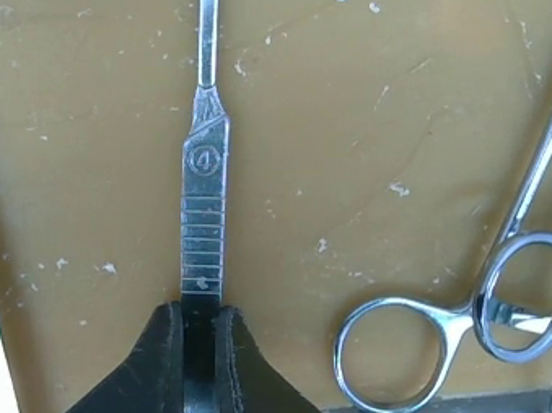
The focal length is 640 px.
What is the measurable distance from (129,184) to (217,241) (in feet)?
0.075

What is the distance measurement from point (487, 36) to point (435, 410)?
0.088m

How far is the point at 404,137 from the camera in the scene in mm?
142

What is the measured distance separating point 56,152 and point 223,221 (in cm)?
3.9

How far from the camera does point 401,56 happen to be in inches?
5.39

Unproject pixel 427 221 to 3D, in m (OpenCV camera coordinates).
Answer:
(0.033, 0.004, 0.147)

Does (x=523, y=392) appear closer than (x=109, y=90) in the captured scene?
No

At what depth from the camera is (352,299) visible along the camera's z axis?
15.1 cm

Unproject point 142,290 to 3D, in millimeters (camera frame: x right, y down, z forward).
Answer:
(-31, 19, 145)

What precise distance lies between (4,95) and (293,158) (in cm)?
6.3

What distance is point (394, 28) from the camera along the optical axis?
0.443 feet

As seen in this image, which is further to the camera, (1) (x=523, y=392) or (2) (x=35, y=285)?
(1) (x=523, y=392)

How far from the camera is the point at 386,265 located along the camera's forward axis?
0.149 m

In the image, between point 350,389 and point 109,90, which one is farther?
point 350,389

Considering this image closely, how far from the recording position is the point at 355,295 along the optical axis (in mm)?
151

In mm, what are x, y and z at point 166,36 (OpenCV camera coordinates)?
(-22, -34, 130)

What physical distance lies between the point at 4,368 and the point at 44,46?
0.240 ft

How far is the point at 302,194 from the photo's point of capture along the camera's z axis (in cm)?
14.3

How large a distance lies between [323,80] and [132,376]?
0.073 meters

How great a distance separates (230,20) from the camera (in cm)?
13.1

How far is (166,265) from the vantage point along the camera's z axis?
0.144m
